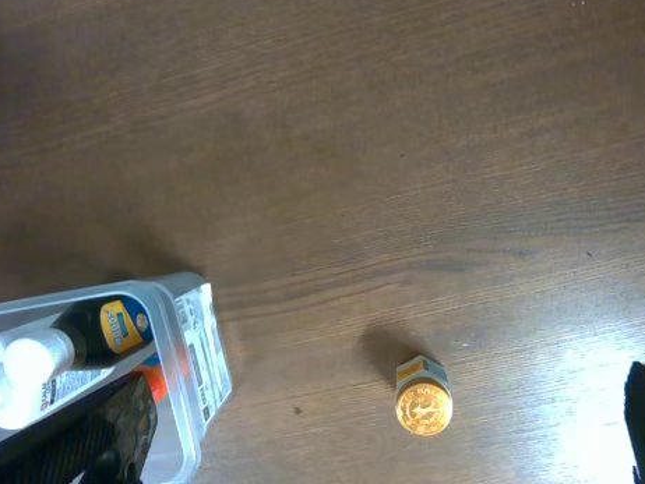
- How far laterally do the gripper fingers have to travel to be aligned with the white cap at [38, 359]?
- 0.191 meters to the left.
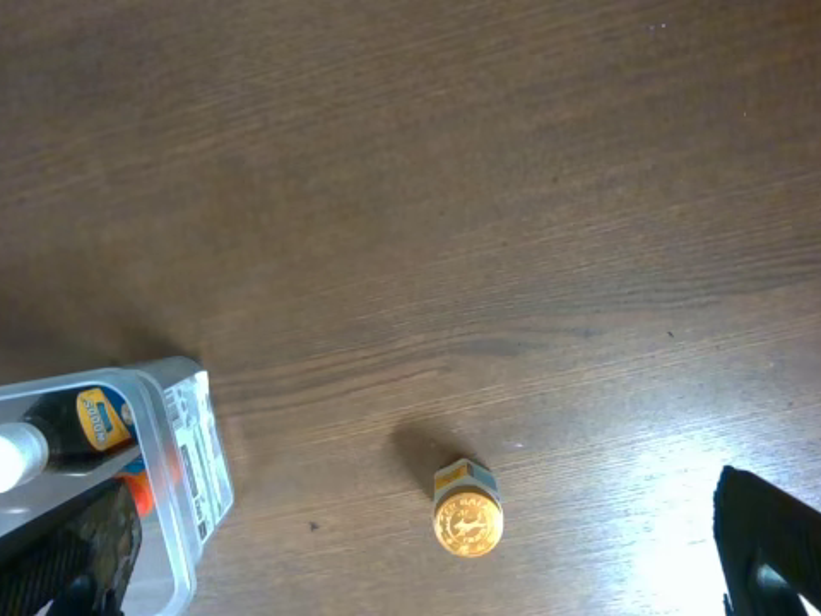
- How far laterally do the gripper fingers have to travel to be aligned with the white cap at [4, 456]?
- 0.188 meters to the left.
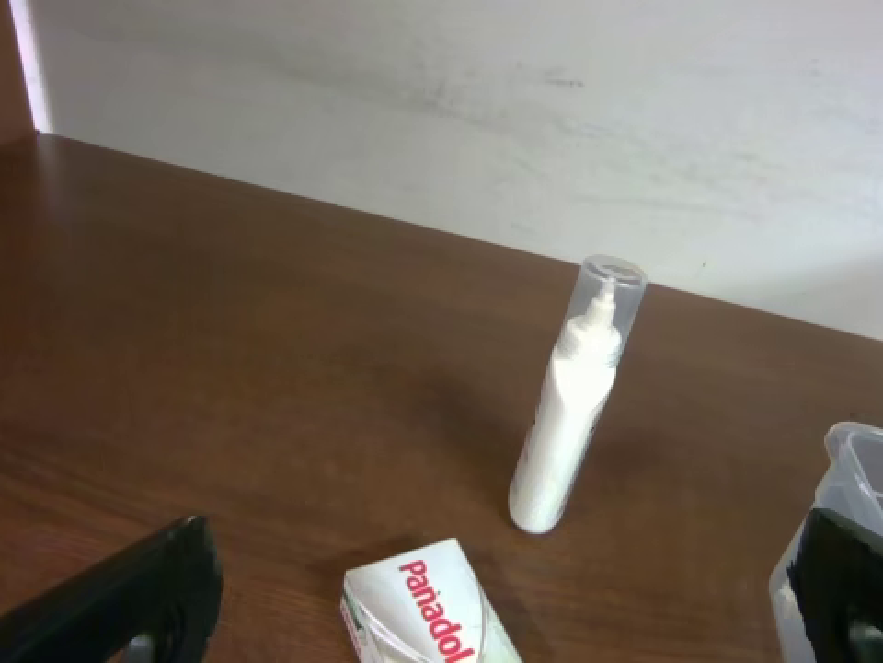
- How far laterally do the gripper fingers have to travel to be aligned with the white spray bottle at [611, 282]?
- 0.042 meters to the right.
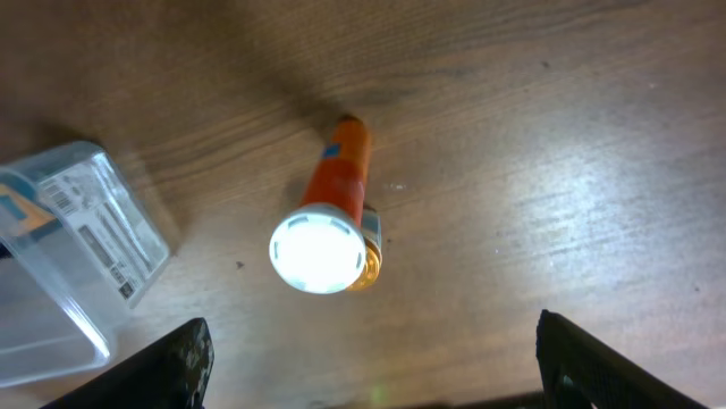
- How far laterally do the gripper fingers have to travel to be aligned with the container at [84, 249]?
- 0.166 meters to the left.
